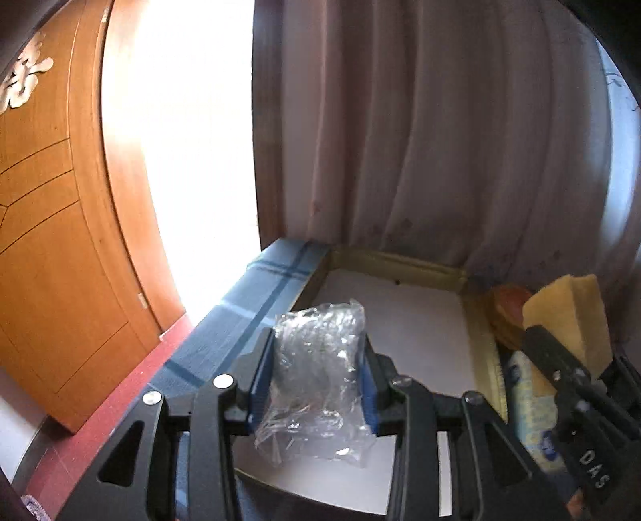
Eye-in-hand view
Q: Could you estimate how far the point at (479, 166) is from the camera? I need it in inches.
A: It's roughly 10.7 in from the lens.
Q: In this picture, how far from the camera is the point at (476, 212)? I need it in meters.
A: The depth is 0.311 m.
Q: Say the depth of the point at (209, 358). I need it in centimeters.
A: Estimated at 21.2 cm.
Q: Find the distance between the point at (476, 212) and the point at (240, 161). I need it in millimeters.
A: Approximately 559 mm.
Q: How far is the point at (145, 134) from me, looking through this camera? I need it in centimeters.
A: Approximately 72.4 cm.
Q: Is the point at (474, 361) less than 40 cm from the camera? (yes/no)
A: yes
